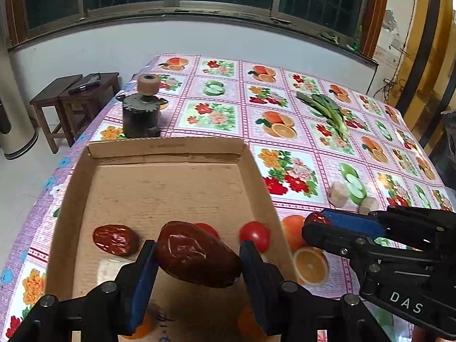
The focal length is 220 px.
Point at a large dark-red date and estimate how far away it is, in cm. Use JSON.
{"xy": [190, 255], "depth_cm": 9.9}
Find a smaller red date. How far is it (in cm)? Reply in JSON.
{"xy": [114, 239], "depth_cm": 17.9}
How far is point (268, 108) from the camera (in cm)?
40.8
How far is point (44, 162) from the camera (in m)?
1.31
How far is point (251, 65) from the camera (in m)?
0.54
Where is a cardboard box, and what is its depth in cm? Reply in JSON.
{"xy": [141, 185], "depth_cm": 25.2}
